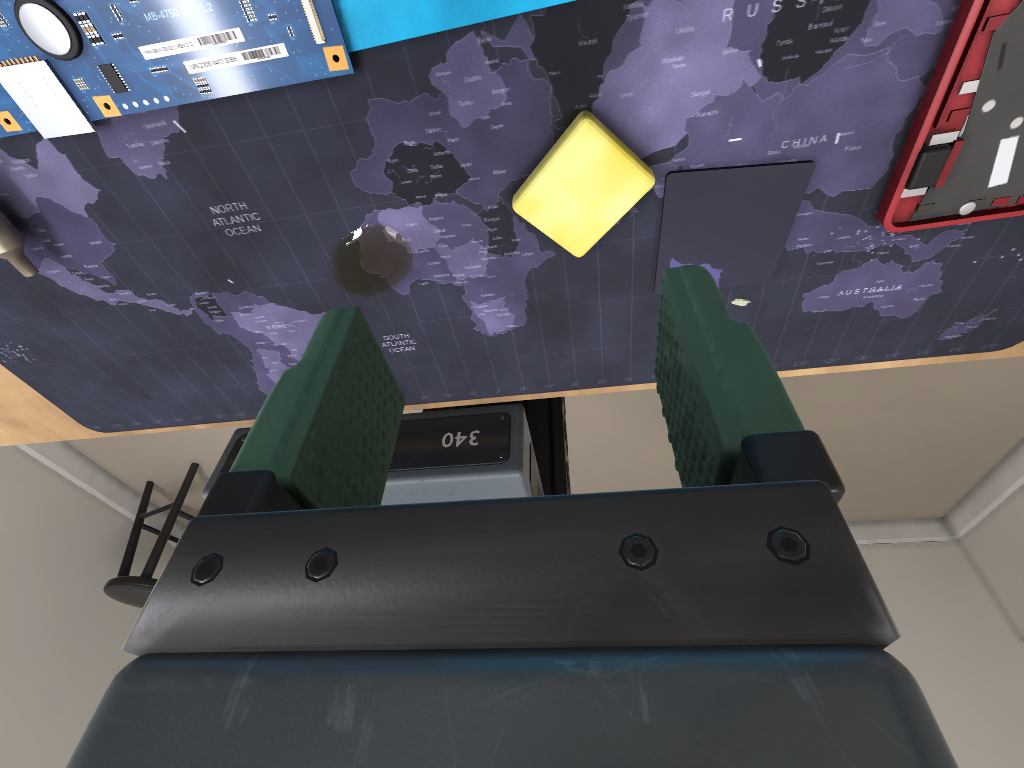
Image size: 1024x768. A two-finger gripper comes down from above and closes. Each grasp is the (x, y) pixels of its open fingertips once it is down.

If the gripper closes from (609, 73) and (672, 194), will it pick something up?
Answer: No

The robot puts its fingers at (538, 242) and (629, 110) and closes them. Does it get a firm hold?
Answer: Yes

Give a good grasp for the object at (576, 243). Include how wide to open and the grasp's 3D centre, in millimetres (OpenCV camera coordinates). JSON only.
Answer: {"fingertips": [[528, 141], [626, 224]], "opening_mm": 76, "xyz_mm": [39, -112, 268]}

